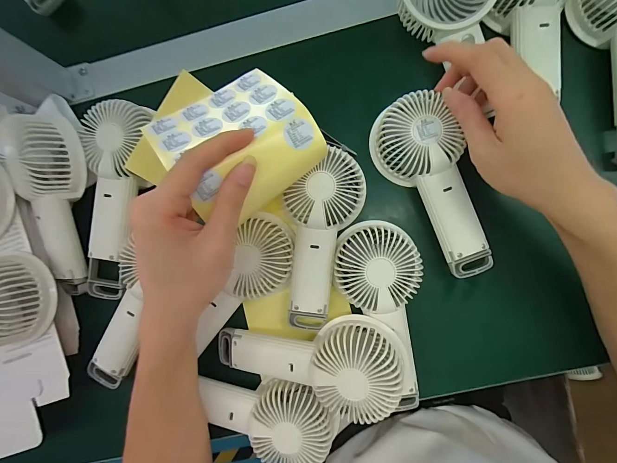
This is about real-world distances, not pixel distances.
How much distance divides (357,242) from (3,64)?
0.39 meters

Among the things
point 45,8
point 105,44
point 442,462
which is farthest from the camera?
point 105,44

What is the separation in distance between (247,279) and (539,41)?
350 millimetres

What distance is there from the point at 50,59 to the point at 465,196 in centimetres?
44.9

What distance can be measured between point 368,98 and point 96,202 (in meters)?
0.32

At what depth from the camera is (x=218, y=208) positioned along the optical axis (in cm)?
19.9

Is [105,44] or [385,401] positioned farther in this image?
[105,44]

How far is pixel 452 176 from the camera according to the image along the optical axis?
271 millimetres

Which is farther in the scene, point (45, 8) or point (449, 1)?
point (45, 8)

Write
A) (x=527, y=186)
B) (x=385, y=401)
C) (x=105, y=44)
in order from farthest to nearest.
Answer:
1. (x=105, y=44)
2. (x=385, y=401)
3. (x=527, y=186)

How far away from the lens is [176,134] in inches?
8.71

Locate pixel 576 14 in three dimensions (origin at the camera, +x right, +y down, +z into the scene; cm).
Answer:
(26.3, -21.3, 28.4)

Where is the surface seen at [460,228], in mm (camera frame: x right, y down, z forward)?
(142, -2, 271)

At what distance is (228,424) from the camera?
0.926ft

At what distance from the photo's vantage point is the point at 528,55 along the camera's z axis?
0.27 meters

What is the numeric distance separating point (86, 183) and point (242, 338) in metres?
0.22

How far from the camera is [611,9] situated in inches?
10.44

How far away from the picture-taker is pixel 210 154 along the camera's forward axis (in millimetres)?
188

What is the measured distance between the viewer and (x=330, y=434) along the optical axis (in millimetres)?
269

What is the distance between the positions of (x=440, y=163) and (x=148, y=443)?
359 millimetres

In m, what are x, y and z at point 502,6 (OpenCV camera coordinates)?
(0.188, -0.217, 0.281)

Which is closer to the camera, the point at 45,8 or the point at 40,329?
the point at 40,329

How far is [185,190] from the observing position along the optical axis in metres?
0.18
